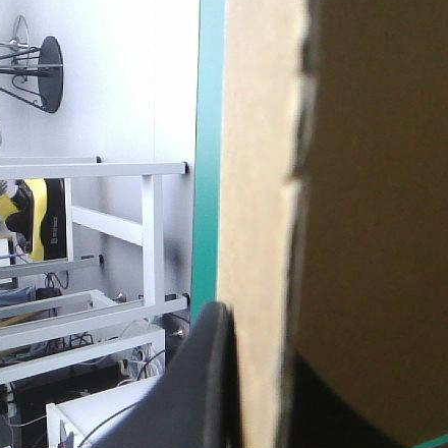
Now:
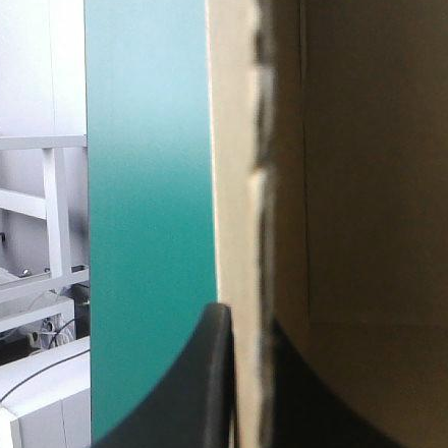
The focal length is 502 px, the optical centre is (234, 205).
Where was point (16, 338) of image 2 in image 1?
[107, 364]
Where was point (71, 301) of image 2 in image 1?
[162, 331]
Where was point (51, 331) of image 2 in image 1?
[141, 360]
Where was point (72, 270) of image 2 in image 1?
[165, 298]
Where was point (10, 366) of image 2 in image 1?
[100, 395]
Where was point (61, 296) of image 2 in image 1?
[153, 325]
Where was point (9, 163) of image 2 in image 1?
[110, 188]
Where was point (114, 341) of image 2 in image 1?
hidden
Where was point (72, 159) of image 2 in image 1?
[170, 186]
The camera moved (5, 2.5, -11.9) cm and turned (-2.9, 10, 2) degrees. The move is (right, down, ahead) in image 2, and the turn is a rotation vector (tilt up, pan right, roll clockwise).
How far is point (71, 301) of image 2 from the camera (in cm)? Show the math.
Same point in image 1: (162, 331)
Lens distortion: small
With the camera's turn undone = (162, 331) rotated by (2.9, -10, -2) degrees = (75, 313)
Parallax in y = 313 - 301 = 12 px
Pixels from centre = 313 - 205 = 108 px
Depth = (focal length × move down - pixels from centre × move ahead) / parallax = (502 × 2.5 - 108 × (-11.9)) / 12 = (1255 - (-1285.2)) / 12 = 2540.2 / 12 = 211.7 cm
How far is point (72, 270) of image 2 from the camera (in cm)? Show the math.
Same point in image 1: (165, 298)
Lens distortion: small
With the camera's turn undone = (165, 298) rotated by (2.9, -10, -2) degrees = (77, 279)
Parallax in y = 279 - 270 = 9 px, too small to triangulate
Estimated depth ≈ 213.9 cm
